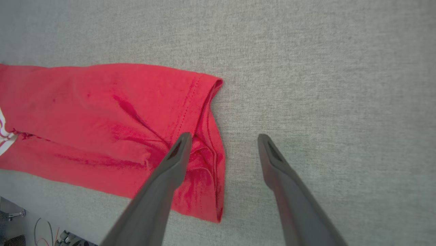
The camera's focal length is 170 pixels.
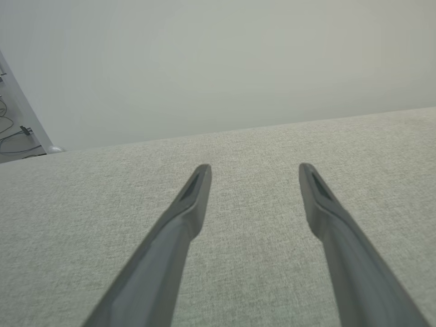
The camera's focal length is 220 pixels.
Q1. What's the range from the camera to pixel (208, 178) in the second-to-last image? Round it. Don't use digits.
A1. fourteen centimetres

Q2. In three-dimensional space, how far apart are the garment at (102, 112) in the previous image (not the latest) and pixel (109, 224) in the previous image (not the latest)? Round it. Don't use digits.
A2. twelve centimetres

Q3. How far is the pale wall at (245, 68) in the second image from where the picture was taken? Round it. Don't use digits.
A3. forty-seven centimetres

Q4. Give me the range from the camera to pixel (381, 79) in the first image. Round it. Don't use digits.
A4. eleven centimetres

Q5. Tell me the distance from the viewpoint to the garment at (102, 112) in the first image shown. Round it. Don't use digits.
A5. seventeen centimetres

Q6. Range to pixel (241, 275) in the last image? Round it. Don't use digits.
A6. fourteen centimetres

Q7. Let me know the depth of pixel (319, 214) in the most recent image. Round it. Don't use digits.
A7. seven centimetres

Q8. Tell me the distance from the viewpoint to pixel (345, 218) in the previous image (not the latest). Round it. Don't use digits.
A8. eleven centimetres

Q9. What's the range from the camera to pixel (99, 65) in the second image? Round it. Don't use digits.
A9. forty-seven centimetres

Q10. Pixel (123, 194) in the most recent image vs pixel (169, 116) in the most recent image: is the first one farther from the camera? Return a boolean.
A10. false

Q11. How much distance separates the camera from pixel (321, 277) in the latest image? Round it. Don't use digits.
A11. thirteen centimetres

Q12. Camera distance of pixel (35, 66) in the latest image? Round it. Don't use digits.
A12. forty-seven centimetres

